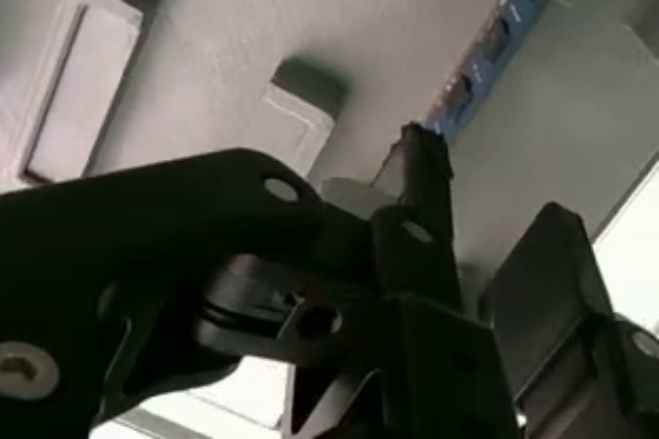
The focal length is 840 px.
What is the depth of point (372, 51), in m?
0.196
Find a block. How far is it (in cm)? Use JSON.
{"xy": [110, 3], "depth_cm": 17.9}
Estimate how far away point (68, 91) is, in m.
0.193
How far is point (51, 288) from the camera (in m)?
0.081
